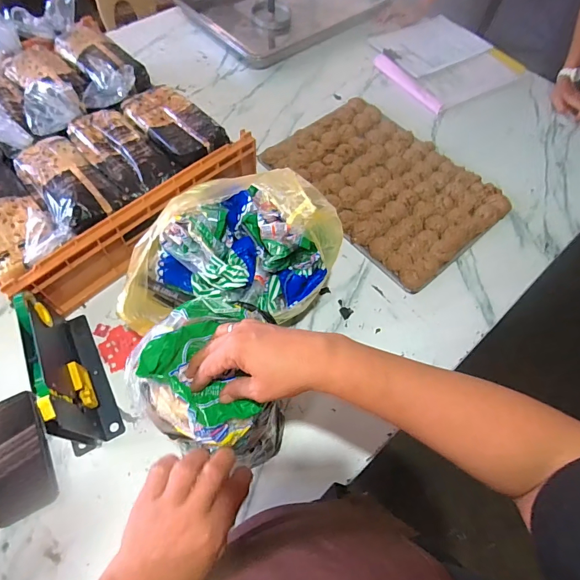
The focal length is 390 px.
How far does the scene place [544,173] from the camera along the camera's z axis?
33.78 inches

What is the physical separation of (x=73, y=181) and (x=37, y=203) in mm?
69

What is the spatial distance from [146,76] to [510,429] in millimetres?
873

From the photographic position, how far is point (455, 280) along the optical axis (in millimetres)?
709

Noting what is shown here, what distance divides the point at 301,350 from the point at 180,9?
1.24 m

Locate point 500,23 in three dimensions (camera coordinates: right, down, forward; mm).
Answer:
(729, -922, 1336)

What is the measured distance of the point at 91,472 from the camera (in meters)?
0.55

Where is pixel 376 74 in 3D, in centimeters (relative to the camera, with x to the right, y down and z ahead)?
(23.0, -57.3, 102.7)

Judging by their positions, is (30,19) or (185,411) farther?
(30,19)

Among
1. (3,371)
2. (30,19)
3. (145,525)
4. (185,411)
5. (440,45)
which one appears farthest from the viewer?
(440,45)

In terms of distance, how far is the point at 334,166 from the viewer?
834 millimetres

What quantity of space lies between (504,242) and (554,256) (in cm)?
9.2

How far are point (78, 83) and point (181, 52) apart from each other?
1.326ft

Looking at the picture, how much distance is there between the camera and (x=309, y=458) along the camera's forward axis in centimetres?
55.3

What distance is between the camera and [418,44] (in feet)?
3.61

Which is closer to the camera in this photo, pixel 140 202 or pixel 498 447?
pixel 498 447

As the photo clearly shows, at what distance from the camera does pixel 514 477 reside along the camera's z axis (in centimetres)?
30.1

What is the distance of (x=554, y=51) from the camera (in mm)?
1102

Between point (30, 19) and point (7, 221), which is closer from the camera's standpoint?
point (7, 221)

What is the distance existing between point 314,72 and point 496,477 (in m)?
0.99

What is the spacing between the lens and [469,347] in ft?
2.11

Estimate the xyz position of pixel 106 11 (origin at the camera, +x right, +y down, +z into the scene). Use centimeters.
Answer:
(-53.1, -80.6, 112.1)

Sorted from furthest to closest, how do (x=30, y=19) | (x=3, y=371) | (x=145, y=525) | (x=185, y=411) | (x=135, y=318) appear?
(x=30, y=19) → (x=3, y=371) → (x=135, y=318) → (x=185, y=411) → (x=145, y=525)
